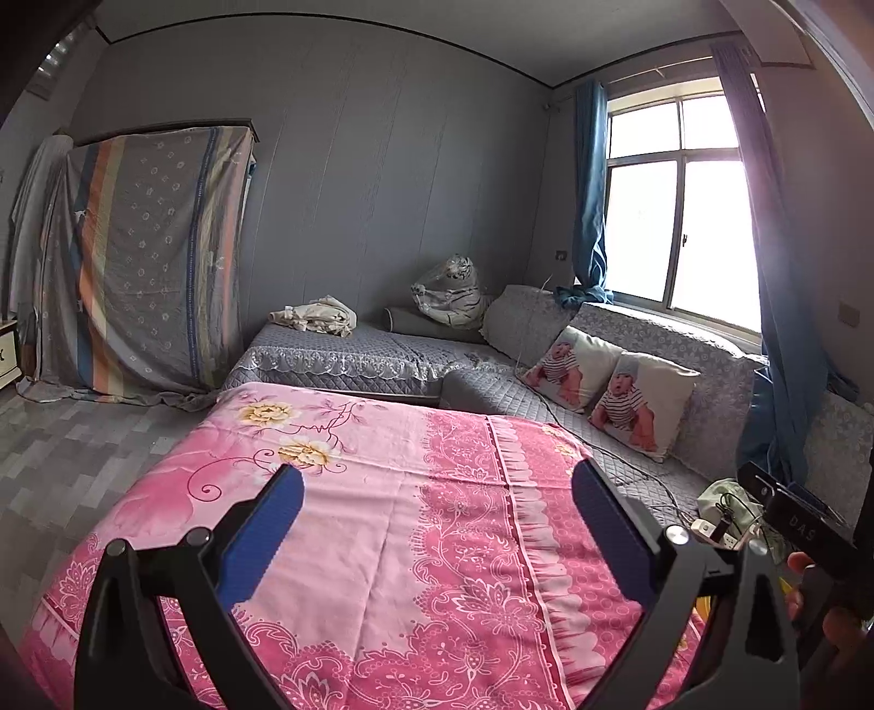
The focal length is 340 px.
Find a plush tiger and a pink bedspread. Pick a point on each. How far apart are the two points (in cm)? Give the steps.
Plush tiger: at (447, 294), depth ~ 234.0 cm
Pink bedspread: at (438, 570), depth ~ 31.7 cm
Offset in the image plane ~ 76.1 cm
Depth offset = 234.0 - 31.7 = 202.3 cm
Straight-line distance = sqrt(offset in the image plane**2 + depth offset**2) = sqrt(76.1**2 + 202.3**2) = 216.1 cm
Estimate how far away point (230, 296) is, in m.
1.663
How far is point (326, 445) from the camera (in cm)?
51.3
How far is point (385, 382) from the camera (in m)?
1.536
